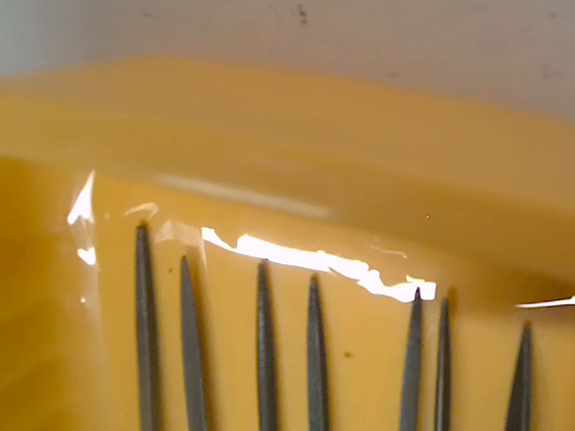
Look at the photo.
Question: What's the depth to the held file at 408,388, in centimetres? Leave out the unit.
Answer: 12.6

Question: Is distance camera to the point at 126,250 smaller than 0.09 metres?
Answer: nope

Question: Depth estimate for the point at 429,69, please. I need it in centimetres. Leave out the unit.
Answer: 10.6

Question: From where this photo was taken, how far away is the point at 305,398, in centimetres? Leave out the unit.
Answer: 14.0

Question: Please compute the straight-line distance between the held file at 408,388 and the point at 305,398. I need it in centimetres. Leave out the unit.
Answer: 2.6

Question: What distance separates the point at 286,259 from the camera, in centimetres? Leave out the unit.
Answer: 12.7

